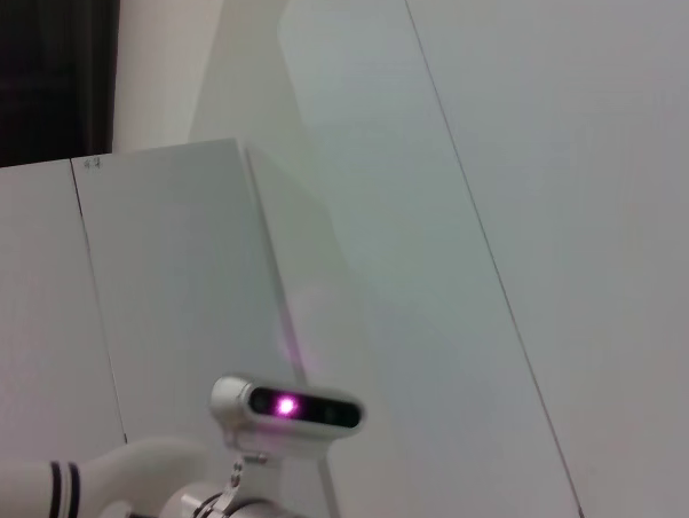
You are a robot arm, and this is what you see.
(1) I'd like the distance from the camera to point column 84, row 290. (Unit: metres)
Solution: ~1.33 m
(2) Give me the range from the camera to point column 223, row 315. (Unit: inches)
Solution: ~53 in
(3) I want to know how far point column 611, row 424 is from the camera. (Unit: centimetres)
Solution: ~60 cm
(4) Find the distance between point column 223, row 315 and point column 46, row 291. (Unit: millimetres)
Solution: ~328 mm
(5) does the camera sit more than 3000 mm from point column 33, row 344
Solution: no
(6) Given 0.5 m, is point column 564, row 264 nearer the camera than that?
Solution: no
